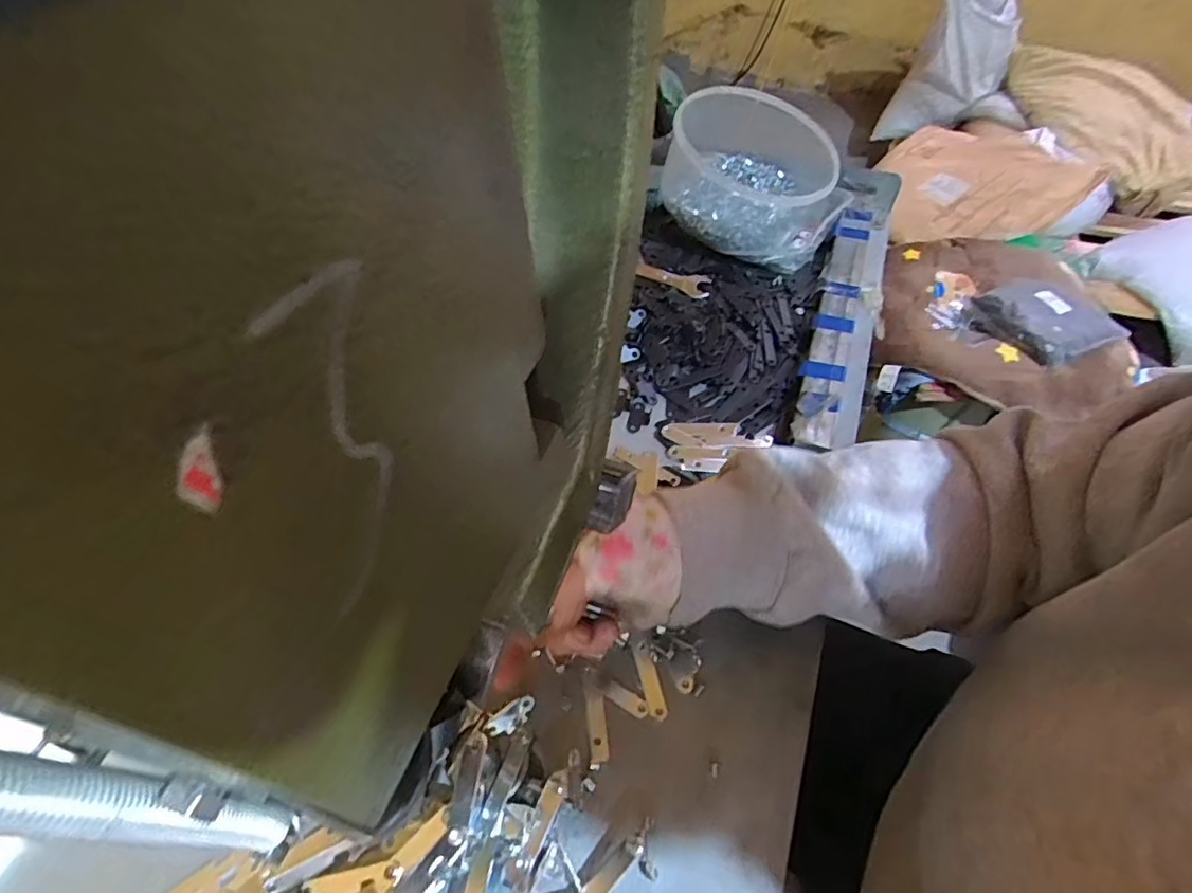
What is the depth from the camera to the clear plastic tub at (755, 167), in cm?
57.9
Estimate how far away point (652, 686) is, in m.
0.347
